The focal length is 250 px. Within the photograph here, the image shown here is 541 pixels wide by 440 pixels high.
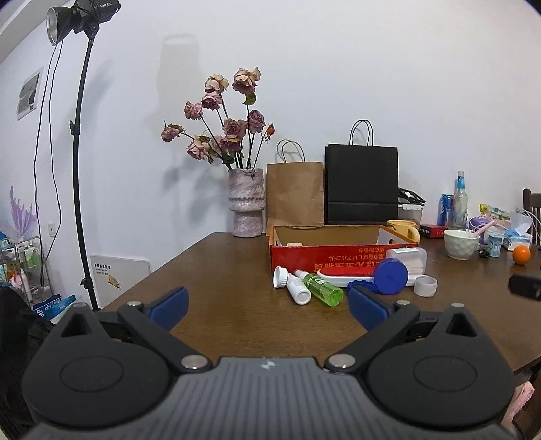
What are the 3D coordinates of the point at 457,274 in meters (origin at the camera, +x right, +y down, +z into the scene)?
(0.438, 0.112, 0.462)

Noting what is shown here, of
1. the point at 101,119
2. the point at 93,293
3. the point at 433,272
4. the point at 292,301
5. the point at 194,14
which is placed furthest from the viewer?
the point at 101,119

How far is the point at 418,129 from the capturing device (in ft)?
2.733

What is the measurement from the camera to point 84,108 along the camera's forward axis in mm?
984

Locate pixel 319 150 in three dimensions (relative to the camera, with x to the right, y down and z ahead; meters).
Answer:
(0.187, -0.284, 0.902)

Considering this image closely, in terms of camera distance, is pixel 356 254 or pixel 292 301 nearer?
pixel 292 301

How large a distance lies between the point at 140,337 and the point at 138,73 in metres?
1.281

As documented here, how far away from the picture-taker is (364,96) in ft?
2.757

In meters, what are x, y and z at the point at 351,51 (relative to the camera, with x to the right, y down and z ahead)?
(0.334, -0.706, 0.807)

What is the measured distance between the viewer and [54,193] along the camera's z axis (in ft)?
3.592

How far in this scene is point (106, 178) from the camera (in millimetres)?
1033

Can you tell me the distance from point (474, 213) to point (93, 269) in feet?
6.342

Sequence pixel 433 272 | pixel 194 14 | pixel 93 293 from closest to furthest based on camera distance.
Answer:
pixel 433 272 → pixel 93 293 → pixel 194 14

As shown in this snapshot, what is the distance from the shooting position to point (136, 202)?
3.396 ft

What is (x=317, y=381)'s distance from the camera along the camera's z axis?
0.168 ft

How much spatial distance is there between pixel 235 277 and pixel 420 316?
46.4 centimetres

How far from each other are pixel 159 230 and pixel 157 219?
52mm

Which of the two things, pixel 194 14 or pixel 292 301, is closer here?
pixel 292 301

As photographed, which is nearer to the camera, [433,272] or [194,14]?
[433,272]

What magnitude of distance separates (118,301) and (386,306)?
438 mm

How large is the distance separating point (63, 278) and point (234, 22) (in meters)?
1.734

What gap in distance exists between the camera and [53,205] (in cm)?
110.9

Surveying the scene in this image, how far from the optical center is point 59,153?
1047mm
